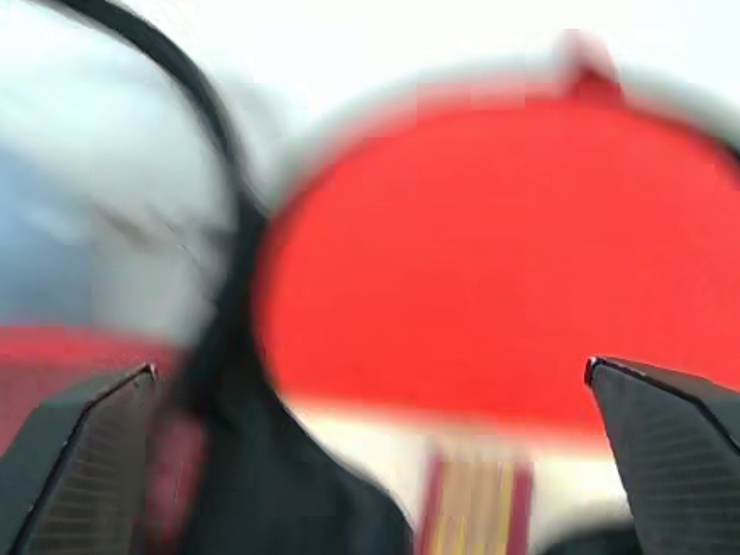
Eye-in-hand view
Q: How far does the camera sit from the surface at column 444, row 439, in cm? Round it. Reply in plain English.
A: It's about 21 cm away.
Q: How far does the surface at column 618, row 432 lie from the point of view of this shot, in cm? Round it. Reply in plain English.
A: It's 10 cm away.
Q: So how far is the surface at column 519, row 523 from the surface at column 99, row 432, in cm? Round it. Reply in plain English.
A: About 15 cm.
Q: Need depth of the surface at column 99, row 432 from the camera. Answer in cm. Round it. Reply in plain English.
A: The camera is 7 cm from the surface at column 99, row 432.
